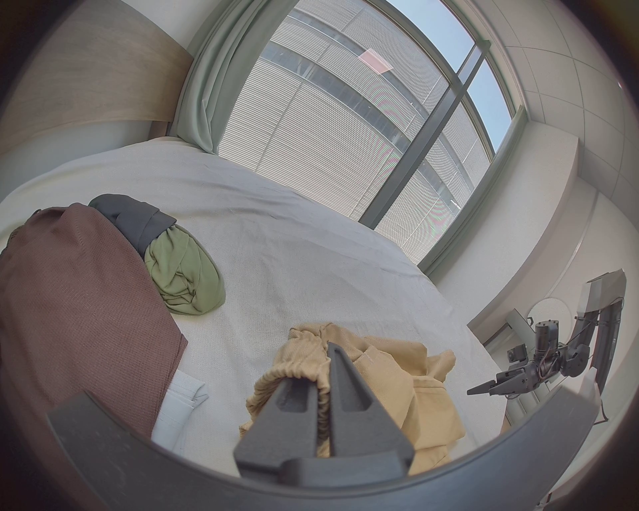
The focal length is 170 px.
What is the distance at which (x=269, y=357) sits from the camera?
19.6 centimetres

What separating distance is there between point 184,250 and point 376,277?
0.566 m

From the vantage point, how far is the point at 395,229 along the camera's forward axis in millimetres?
1585

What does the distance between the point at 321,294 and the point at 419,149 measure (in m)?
1.483

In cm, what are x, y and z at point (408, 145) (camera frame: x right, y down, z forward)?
(76.7, -94.8, 121.6)

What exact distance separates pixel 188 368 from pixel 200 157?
0.880 m

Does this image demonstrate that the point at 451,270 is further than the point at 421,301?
Yes

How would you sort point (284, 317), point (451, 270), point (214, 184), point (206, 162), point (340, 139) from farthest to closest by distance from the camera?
point (451, 270)
point (340, 139)
point (206, 162)
point (214, 184)
point (284, 317)

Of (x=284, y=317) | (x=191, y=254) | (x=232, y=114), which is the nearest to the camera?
(x=191, y=254)

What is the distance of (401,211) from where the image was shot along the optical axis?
4.830ft

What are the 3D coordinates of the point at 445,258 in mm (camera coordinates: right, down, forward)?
(1492, 34, 1752)

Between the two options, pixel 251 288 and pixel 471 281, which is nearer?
pixel 251 288

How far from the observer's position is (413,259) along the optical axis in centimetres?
190.9

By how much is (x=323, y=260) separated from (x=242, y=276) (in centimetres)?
25.0

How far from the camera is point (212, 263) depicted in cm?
23.3

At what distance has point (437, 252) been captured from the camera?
171.8 cm

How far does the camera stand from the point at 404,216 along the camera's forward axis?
1.517 metres

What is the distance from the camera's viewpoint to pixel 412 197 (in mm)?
1413

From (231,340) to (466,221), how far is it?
89.15 inches

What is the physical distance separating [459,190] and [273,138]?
6.249ft

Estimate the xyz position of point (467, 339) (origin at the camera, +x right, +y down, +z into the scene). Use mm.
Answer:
(726, 408, 624)

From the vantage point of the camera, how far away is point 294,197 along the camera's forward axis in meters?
0.905

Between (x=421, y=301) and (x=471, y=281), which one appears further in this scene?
(x=471, y=281)
